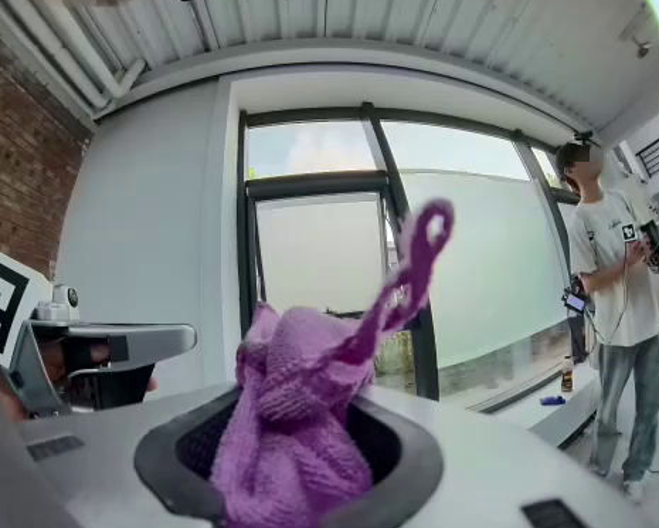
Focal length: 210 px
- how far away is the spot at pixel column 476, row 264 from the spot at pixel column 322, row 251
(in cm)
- I get 101.7 cm.
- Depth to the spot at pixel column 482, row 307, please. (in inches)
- I'd estimate 49.4 in.
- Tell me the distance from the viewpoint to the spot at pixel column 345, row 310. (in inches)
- I'd estimate 50.9 in.
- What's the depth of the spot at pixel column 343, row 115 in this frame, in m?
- That's 1.434 m.
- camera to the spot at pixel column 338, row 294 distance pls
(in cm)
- Approximately 129.5 cm.
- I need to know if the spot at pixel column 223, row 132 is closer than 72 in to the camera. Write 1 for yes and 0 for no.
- 1
